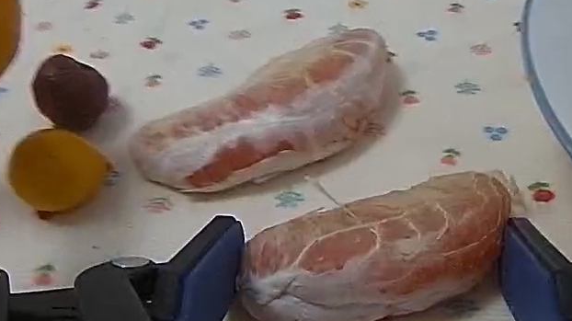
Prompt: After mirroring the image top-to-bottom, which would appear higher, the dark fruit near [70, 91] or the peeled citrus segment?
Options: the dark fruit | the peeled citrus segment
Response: the peeled citrus segment

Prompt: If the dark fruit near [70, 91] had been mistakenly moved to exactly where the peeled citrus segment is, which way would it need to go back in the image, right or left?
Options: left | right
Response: left

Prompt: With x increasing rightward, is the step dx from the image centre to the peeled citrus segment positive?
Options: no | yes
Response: yes

